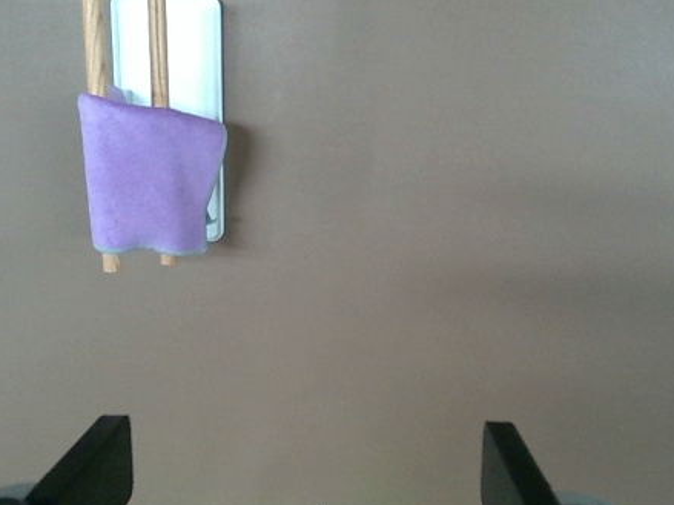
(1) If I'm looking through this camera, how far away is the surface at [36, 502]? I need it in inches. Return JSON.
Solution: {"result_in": 4.7}
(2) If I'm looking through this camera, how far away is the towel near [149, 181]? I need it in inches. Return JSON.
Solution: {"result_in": 19.1}
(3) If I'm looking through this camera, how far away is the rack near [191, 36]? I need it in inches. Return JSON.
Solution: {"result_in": 22.0}
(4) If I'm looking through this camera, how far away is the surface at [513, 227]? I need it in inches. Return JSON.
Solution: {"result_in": 23.2}
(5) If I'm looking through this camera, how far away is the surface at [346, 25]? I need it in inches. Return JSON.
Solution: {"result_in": 21.7}
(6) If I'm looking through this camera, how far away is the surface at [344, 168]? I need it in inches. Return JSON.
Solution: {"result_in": 23.1}
